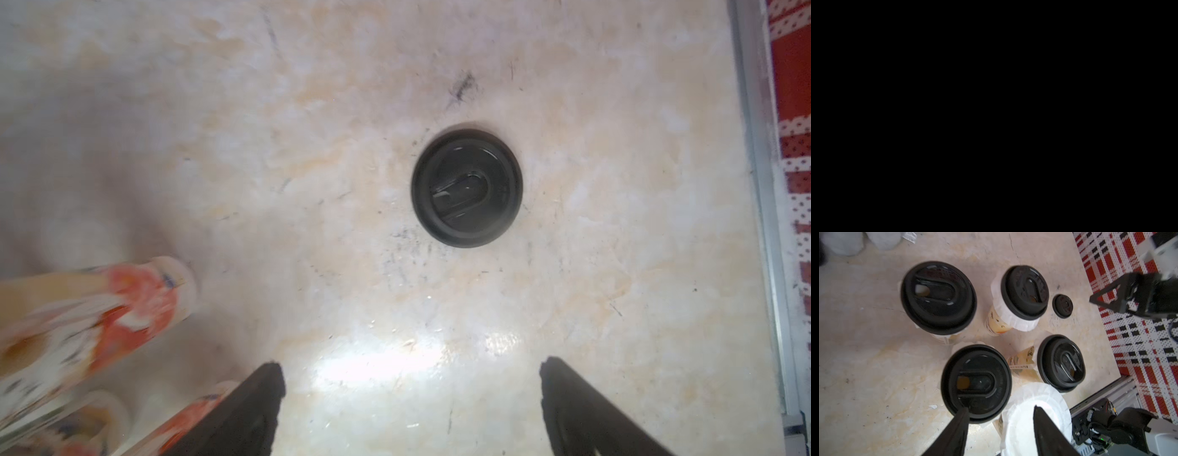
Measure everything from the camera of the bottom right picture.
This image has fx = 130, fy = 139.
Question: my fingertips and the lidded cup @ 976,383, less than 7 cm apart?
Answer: yes

